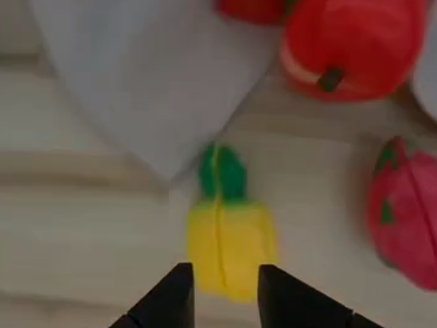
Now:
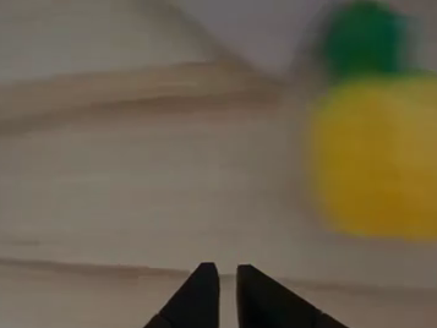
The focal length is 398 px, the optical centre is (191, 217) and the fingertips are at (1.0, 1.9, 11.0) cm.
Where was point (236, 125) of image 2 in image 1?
[137, 209]
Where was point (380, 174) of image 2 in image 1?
[222, 263]
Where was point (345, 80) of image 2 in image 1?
[208, 200]
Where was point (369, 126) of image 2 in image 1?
[217, 234]
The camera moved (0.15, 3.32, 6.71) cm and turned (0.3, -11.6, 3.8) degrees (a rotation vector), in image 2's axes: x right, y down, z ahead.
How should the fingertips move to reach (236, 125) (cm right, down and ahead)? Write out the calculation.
Same point in image 1: (137, 209)
Lens distortion: small
With the camera's turn undone = (137, 209) rotated by (-0.3, 11.6, -3.8) degrees = (218, 212)
Parallax in y = 212 - 125 = 87 px
Pixels from centre = 212 - 217 = -5 px
Depth = (focal length · move down - pixels from centre · move ahead) / parallax = (398 · 3.32 - (-5) · 6.71) / 87 = (1321.36 - (-33.55)) / 87 = 1354.91 / 87 = 15.6 cm
Right of the camera = (x - centre x) · depth / focal length = (236 - 191) · 15.6 / 398 = 1.8 cm
Down from the camera = (y - centre y) · depth / focal length = (125 - 217) · 15.6 / 398 = -3.6 cm
From the fingertips = (right, down, depth) - fingertips = (1.8, -3.6, 15.6) - (1.0, 1.9, 11.0) = (0.8, -5.5, 4.6) cm
Between the fingers? no
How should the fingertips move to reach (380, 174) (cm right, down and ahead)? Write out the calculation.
Same point in image 1: (222, 263)
Lens distortion: small
With the camera's turn undone = (222, 263) rotated by (-0.3, 11.6, -3.8) degrees = (309, 262)
Parallax in y = 262 - 174 = 88 px
Pixels from centre = 262 - 217 = 45 px
Depth = (focal length · move down - pixels from centre · move ahead) / parallax = (398 · 3.32 - 45 · 6.71) / 88 = (1321.36 - 301.95) / 88 = 1019.41 / 88 = 11.6 cm
Right of the camera = (x - centre x) · depth / focal length = (380 - 191) · 11.6 / 398 = 5.5 cm
Down from the camera = (y - centre y) · depth / focal length = (174 - 217) · 11.6 / 398 = -1.3 cm
From the fingertips = (right, down, depth) - fingertips = (5.5, -1.3, 11.6) - (1.0, 1.9, 11.0) = (4.5, -3.2, 0.6) cm
Between the fingers? no
